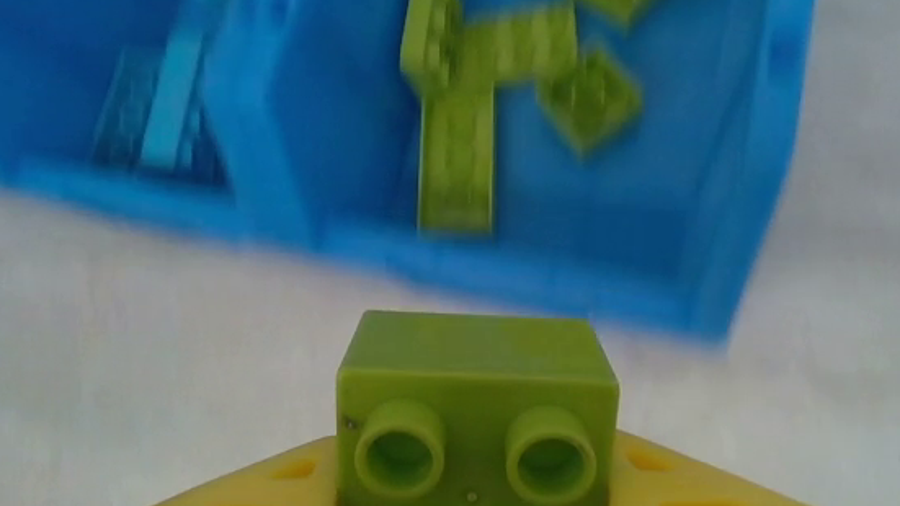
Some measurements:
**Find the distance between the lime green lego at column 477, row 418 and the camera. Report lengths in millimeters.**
Depth: 71 millimeters.

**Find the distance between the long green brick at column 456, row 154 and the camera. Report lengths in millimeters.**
Depth: 273 millimeters.

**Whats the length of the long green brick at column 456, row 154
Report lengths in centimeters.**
I'd say 6.6 centimeters.

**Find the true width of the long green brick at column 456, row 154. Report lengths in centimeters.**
About 3.1 centimeters.

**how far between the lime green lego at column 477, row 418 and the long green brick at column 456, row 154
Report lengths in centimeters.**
I get 20.9 centimeters.

